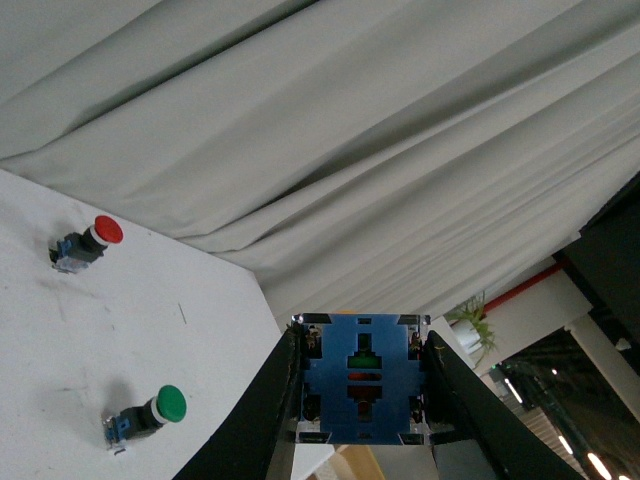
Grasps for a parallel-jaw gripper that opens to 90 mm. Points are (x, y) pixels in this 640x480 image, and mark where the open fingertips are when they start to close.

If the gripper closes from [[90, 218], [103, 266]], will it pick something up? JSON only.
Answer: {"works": true}

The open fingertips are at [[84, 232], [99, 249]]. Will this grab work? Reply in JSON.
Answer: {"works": false, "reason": "too_narrow"}

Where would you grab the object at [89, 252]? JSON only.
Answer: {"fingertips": [[73, 221], [109, 260]]}

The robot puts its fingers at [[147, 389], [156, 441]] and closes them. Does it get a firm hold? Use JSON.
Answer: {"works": true}

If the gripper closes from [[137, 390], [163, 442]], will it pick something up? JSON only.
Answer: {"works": true}

